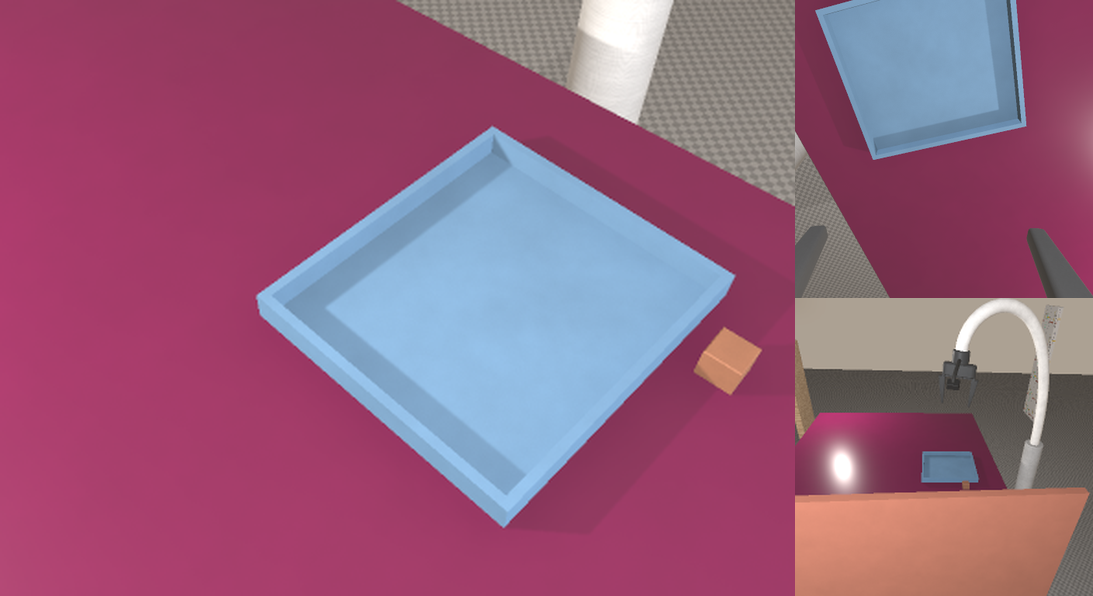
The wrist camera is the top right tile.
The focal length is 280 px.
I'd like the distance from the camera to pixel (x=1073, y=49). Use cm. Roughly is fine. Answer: 38 centimetres
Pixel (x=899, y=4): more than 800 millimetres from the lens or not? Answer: no
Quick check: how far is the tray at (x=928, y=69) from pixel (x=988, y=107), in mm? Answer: 101 millimetres
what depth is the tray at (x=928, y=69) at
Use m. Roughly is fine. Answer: 0.37 metres
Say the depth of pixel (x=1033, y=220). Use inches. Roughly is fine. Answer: 20 inches
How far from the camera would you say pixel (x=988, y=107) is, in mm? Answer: 404 millimetres
